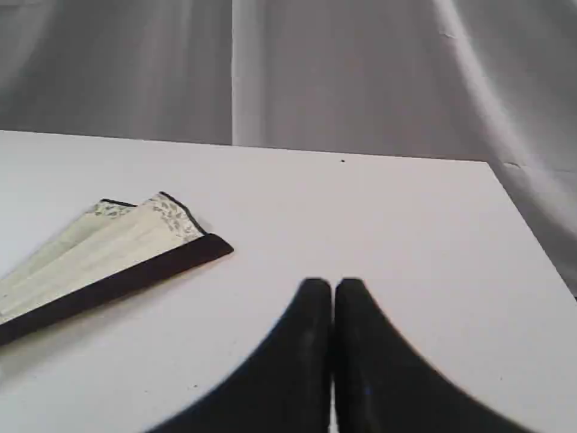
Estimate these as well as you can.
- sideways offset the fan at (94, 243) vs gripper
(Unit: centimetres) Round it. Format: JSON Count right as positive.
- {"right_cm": -20}
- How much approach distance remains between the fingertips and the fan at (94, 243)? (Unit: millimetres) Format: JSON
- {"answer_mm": 322}
